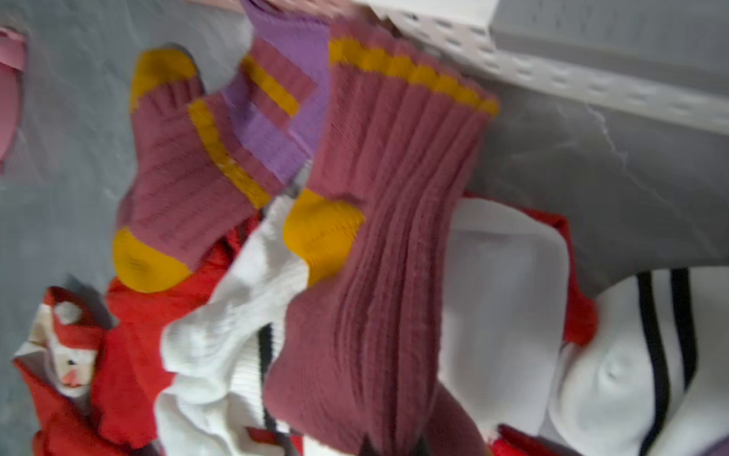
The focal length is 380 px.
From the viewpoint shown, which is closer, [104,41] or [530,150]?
[530,150]

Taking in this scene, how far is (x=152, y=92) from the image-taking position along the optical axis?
261mm

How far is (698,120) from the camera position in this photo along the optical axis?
138 millimetres

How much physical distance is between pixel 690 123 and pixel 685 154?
0.045ft

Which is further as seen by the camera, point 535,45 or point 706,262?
point 706,262

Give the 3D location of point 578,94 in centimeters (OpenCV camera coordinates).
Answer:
(9.4, -5.4, 16.1)

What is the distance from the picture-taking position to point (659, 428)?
14.8cm

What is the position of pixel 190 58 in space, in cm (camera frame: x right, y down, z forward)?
(-12.6, -11.5, 28.3)

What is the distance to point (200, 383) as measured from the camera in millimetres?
190

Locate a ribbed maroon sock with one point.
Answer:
[387,260]

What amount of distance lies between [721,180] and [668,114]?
0.04 m

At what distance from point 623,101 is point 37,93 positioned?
460mm

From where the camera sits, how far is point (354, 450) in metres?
0.08

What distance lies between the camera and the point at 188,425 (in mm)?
213

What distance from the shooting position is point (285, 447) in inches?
8.70

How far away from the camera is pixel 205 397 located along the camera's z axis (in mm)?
193

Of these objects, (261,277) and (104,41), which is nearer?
(261,277)

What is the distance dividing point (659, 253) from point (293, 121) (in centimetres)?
19.7
